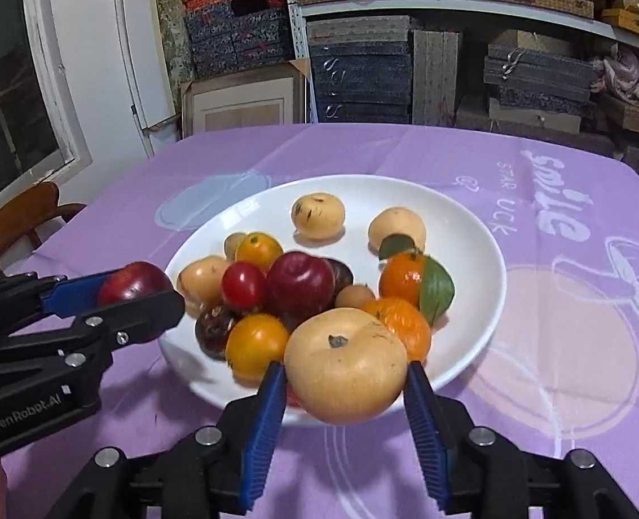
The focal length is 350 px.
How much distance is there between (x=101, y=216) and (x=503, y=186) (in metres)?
0.592

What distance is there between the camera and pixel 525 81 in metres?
0.918

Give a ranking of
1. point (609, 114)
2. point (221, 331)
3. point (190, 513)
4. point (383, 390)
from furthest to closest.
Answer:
point (609, 114)
point (221, 331)
point (383, 390)
point (190, 513)

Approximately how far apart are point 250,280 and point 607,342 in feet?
0.840

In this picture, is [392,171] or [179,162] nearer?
[392,171]

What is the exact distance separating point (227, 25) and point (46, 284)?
159.7 cm

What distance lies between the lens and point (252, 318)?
0.196 meters

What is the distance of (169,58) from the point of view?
4.380 feet

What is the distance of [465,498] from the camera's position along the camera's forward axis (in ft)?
0.180

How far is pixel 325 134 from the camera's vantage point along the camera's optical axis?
23.17 inches

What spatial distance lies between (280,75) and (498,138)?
99.7cm

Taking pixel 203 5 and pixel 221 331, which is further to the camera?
pixel 203 5

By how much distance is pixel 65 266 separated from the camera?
14.95 inches

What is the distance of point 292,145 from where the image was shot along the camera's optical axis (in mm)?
559

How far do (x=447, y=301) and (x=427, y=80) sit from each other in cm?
118.4

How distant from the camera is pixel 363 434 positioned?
0.572 feet

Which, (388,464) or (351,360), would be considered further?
(388,464)

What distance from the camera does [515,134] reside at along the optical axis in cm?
102.6

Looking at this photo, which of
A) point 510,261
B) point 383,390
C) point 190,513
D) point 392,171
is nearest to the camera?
point 190,513

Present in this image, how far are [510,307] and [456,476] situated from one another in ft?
0.665

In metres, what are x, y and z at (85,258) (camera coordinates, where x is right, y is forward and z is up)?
(-0.313, 0.386, 0.008)

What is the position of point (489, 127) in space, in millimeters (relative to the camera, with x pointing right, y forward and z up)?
(594, 1064, 485)

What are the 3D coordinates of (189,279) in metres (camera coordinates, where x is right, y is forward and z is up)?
(-0.093, 0.233, -0.013)
